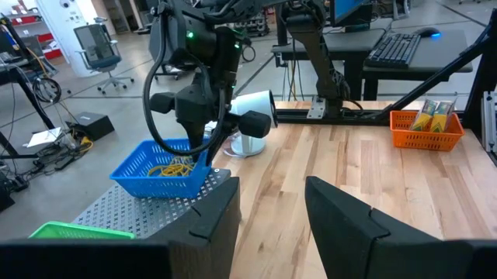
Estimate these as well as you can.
Aiming the tool tip at the green tray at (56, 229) without moving forward requires 27.2 cm left and 17.0 cm down.
Along the tool axis, the green tray sits beyond the tool tip by 17.6 cm.
